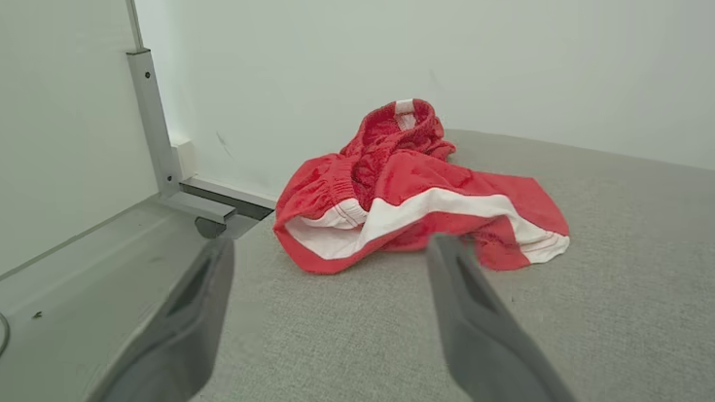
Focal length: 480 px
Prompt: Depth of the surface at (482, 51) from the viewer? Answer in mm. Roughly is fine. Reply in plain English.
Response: Approximately 727 millimeters.

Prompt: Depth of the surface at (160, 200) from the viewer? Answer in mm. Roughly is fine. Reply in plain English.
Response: Approximately 1059 millimeters.

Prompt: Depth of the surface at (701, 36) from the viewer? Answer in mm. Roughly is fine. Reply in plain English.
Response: Approximately 602 millimeters.

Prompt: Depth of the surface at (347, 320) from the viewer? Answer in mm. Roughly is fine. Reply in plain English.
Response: Approximately 294 millimeters.

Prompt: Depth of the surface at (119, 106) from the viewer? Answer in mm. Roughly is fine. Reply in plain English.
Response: Approximately 919 millimeters.

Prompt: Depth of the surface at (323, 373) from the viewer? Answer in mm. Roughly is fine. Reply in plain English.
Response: Approximately 260 millimeters.

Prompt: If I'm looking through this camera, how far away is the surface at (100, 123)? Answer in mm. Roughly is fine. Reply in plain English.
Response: It's roughly 890 millimeters from the lens.

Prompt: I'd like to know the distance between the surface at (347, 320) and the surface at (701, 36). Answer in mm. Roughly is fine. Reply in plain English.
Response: That's roughly 596 millimeters.

